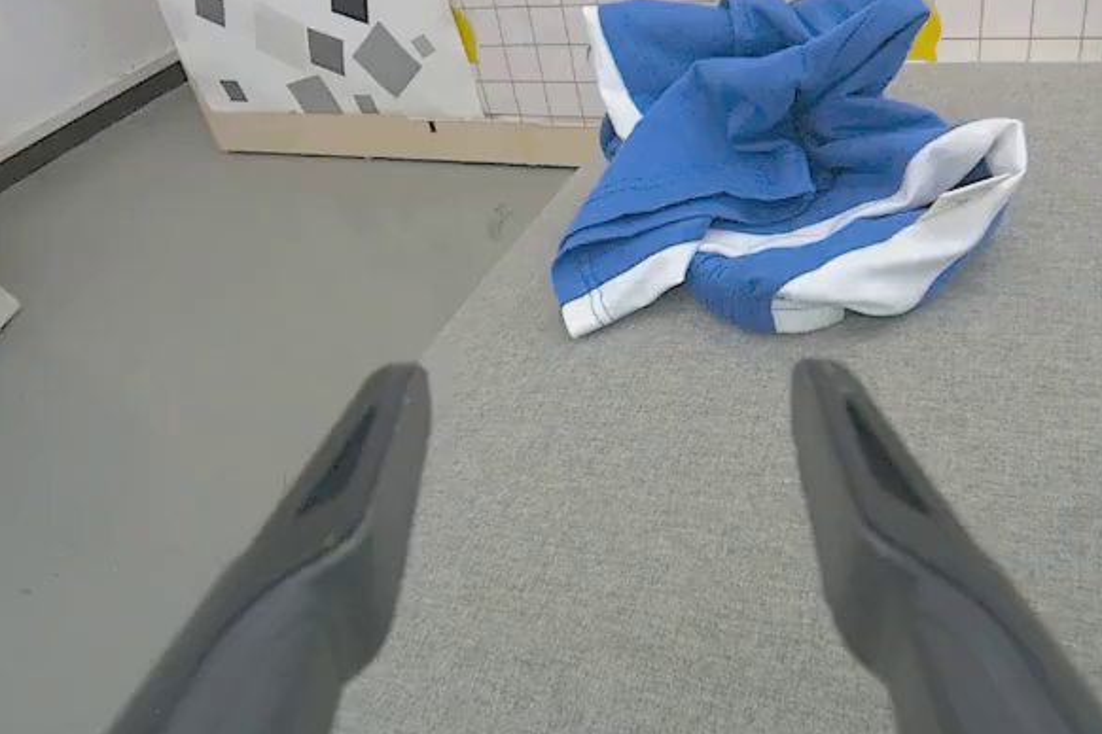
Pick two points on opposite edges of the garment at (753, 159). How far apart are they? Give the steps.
Real size ≈ 16.4 cm
Edges: (607, 169), (1022, 142)
Size in pixels = √((1022 − 607)² + (169 − 142)²) = 416 px
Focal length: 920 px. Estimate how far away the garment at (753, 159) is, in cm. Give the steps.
Distance = focal length × real size / size in pixels = 920 × 16.4 / 416 = 36.3 cm
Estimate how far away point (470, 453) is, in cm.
36.3
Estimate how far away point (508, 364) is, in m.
0.402
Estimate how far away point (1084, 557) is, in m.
0.262
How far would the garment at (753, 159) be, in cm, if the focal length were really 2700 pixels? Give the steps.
Distance = focal length × real size / size in pixels = 2700 × 16.4 / 416 = 106.4 cm
